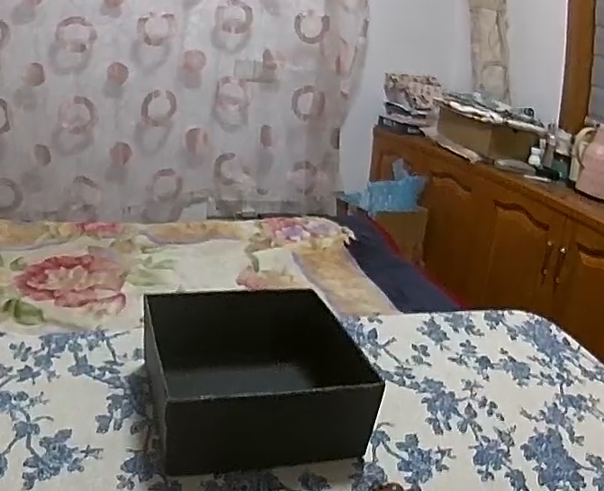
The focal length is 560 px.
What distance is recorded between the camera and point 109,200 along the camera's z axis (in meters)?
2.155

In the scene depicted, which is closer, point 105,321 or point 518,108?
point 105,321

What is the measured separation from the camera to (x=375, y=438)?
1.164 ft

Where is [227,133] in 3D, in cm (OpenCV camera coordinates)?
(-29.2, -46.4, 225.8)

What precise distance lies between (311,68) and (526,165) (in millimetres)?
957

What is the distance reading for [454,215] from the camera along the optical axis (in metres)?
2.025

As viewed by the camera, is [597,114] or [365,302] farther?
[597,114]

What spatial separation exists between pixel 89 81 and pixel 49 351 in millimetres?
1849

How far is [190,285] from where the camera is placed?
122.1cm

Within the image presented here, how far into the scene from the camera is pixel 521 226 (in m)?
1.714

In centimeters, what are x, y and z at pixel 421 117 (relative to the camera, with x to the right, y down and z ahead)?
(52.1, -54.3, 227.7)

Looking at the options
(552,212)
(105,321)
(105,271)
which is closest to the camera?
(105,321)

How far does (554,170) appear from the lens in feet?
6.241

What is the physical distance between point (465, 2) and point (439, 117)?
76.4 cm

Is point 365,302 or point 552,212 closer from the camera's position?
point 365,302

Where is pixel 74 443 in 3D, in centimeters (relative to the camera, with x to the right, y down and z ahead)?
(-13.7, 12.0, 30.2)

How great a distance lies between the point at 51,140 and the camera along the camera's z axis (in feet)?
6.513

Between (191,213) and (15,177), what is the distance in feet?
2.439

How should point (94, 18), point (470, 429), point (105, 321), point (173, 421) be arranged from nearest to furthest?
point (173, 421) → point (470, 429) → point (105, 321) → point (94, 18)

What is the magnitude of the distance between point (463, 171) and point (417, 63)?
77.4 centimetres

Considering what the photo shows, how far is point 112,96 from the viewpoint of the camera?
2032 millimetres

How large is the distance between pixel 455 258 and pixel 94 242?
4.202 feet

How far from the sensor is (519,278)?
1711 millimetres
